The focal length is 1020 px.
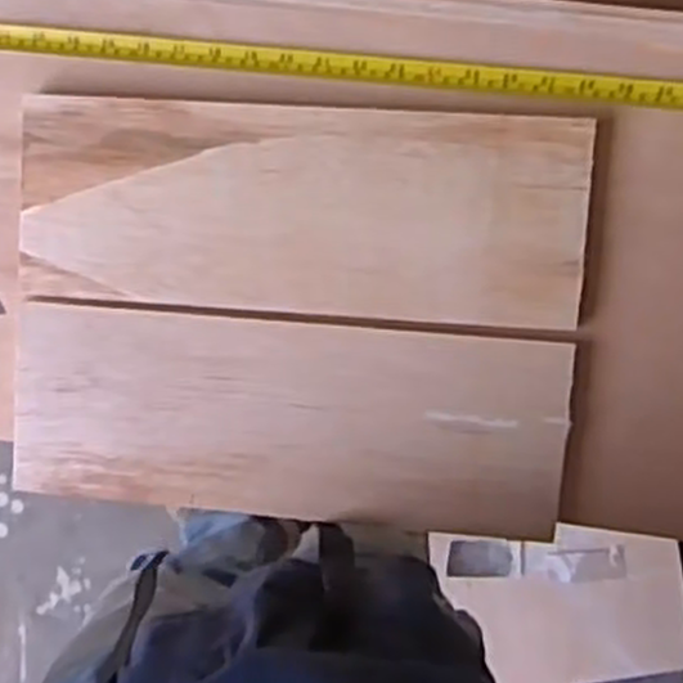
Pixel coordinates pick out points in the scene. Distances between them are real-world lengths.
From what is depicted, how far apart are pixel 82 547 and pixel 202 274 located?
0.853 m

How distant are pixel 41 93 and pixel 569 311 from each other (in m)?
0.388

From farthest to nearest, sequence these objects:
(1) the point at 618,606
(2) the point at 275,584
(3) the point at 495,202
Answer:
(1) the point at 618,606 > (3) the point at 495,202 > (2) the point at 275,584

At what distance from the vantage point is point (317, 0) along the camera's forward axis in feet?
2.290

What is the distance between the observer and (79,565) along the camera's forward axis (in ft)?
4.698

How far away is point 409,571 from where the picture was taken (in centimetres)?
65.7

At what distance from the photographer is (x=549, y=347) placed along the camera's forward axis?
68.5cm

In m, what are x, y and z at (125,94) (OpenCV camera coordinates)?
(-0.148, -0.168, 0.694)

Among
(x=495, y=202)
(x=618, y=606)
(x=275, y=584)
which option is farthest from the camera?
(x=618, y=606)

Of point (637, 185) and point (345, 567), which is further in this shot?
point (637, 185)

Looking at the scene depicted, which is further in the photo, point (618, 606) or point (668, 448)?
point (618, 606)

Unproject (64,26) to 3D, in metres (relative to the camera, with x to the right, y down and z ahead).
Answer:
(-0.194, -0.221, 0.715)

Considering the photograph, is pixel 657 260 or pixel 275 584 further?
pixel 657 260

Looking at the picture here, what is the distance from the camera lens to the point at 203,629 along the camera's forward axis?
0.602 meters

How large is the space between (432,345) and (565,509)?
5.91 inches

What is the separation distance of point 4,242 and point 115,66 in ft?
0.480

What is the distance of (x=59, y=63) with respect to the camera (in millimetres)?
708

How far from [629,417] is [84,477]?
15.22 inches

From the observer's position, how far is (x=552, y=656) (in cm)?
136.1

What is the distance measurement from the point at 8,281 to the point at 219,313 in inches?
6.16

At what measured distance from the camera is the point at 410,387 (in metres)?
0.704

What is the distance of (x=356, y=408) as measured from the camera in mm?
709

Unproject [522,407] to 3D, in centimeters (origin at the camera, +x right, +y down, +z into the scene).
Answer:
(12.2, 4.4, 68.9)
